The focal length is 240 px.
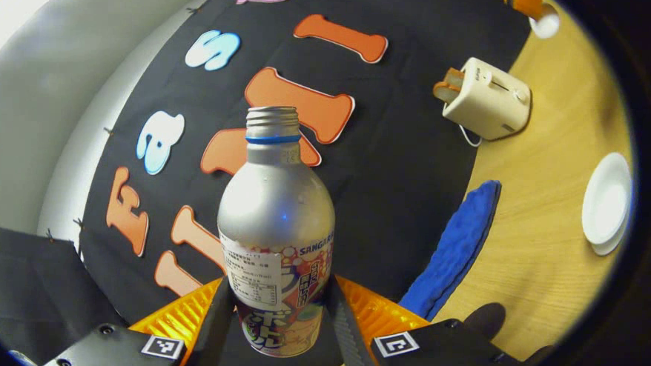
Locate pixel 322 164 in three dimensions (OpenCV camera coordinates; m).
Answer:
(-0.007, -0.047, 0.540)

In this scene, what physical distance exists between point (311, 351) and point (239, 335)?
18.9 centimetres

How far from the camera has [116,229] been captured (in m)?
0.659

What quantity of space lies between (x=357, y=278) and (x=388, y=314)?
43.8cm

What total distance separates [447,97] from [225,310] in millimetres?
602

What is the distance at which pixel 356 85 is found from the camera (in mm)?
590

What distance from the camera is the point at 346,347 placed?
8.2cm

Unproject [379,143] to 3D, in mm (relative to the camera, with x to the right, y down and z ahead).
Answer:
(135, -106, 558)

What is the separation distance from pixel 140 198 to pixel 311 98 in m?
0.695

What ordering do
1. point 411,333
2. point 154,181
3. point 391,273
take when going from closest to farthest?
point 411,333
point 391,273
point 154,181

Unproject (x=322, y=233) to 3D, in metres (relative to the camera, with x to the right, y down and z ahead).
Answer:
(-0.001, 0.025, 0.103)

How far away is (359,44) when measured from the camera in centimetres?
59.8

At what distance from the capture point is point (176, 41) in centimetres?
79.8

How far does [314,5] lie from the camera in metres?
0.635

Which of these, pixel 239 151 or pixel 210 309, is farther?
pixel 239 151

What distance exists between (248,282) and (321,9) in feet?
3.003

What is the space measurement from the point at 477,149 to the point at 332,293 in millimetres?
668

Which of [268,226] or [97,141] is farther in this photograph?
[97,141]

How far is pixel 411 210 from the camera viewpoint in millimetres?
528

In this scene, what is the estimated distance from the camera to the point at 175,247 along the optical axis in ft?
1.843

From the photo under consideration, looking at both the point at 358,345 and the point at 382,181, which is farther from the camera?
the point at 382,181

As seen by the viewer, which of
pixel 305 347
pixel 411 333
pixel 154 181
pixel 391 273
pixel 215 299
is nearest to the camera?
pixel 411 333

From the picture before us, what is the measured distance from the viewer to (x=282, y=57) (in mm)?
617
